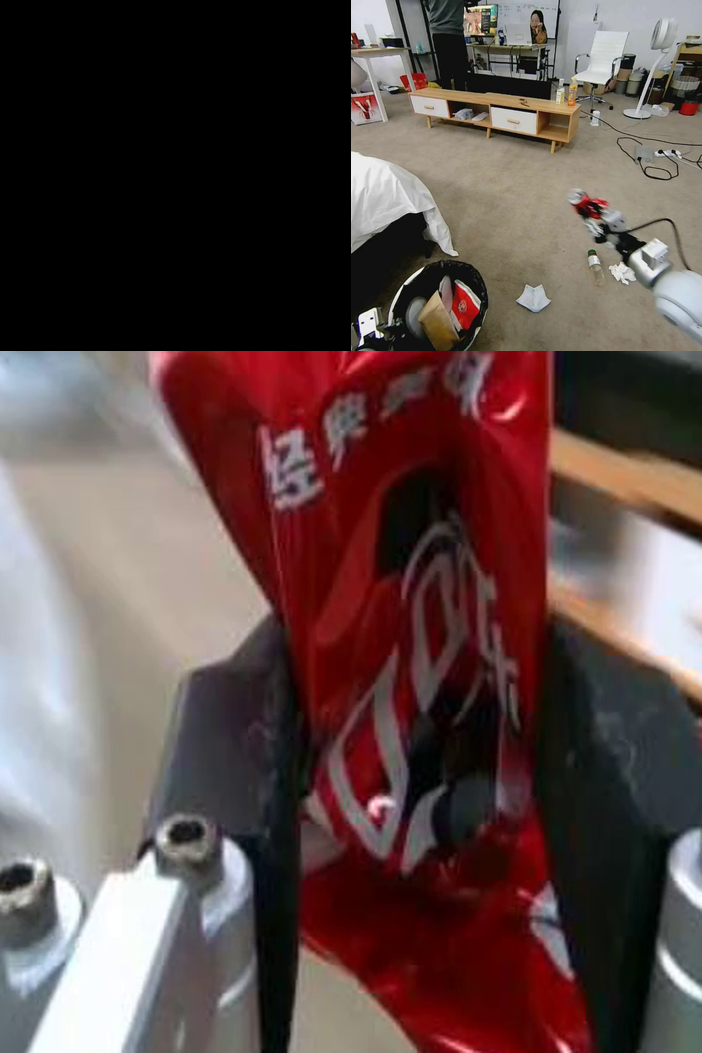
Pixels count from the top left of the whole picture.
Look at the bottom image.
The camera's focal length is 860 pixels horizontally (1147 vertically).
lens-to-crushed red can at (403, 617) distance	11.2 cm.
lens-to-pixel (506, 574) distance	11.0 cm.
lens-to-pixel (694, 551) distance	159.0 cm.
